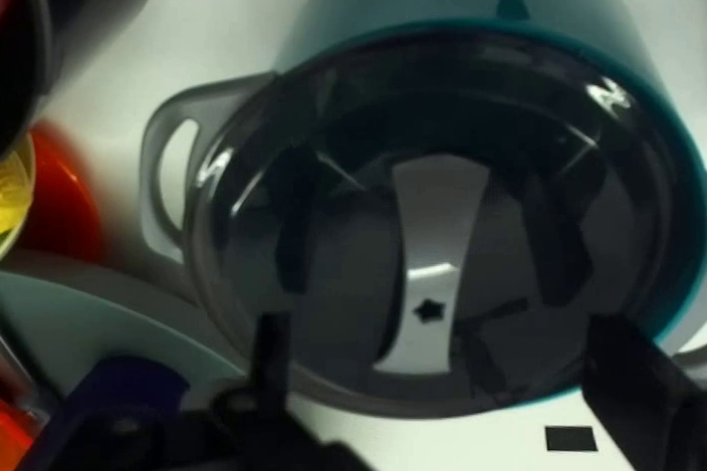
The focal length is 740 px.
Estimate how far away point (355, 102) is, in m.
0.142
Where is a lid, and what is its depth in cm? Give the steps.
Location: (447, 201)
Endpoints: (196, 278), (698, 164)
Size in the image = sqrt((698 - 196)**2 + (278 - 164)**2) = 515 px
Real size ~ 11.1 cm
Depth = focal length * real size / size in the image = 740 * 11.1 / 515 = 15.9 cm
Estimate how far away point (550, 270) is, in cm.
16.2
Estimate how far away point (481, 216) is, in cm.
15.3
